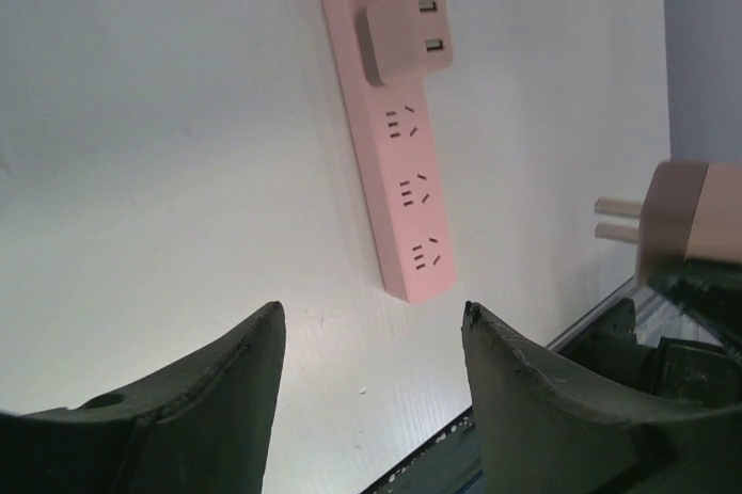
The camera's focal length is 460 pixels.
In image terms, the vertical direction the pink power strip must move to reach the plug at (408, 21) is up.
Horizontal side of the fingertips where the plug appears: right
